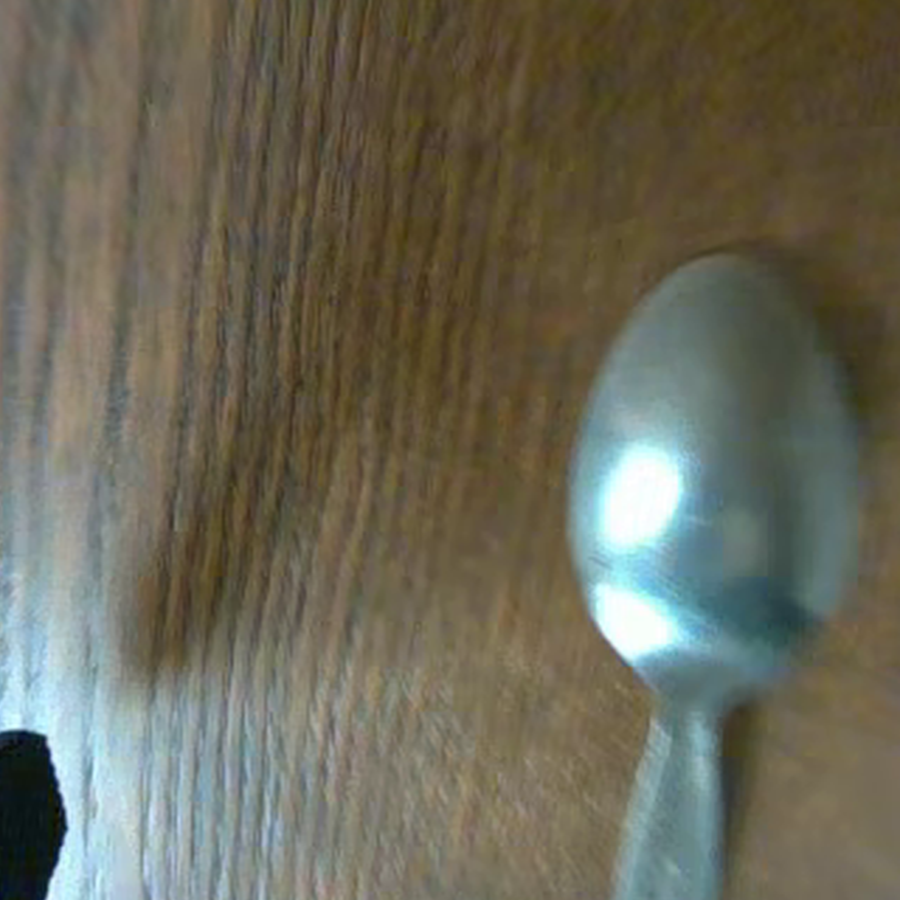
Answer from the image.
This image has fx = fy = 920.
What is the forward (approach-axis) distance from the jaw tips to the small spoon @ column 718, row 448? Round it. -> 2 cm
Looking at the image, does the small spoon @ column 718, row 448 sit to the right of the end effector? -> Yes
